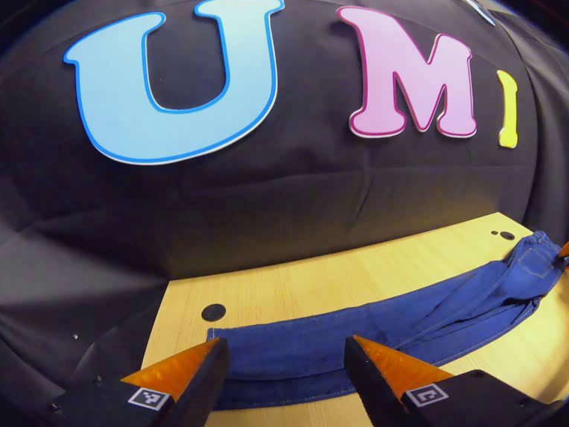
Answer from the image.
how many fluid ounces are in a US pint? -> There are 16 US fluid ounces in a US pint.
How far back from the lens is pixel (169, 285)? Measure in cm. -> 53.9
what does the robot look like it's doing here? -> Handling or folding blue denim clothing
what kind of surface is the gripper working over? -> It's a light wood-grain tabletop with a black cloth backdrop behind it.
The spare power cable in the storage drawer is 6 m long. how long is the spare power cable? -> 6 m
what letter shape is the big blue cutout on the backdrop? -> A capital U
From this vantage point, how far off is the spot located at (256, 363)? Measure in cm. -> 29.9
